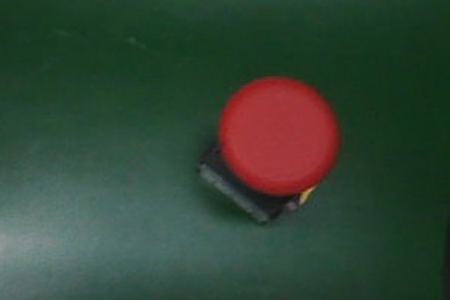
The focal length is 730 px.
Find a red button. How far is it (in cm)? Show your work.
Position in the image: (278, 123)
Edges: (236, 93), (321, 178)
Size in the image = √((321 - 236)² + (178 - 93)²) = 120 px
True size ≈ 3.9 cm
Distance from the camera = focal length · true size / size in the image = 730 · 3.9 / 120 = 23.7 cm
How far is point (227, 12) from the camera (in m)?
0.32
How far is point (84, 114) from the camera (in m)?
0.30
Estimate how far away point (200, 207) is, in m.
0.30
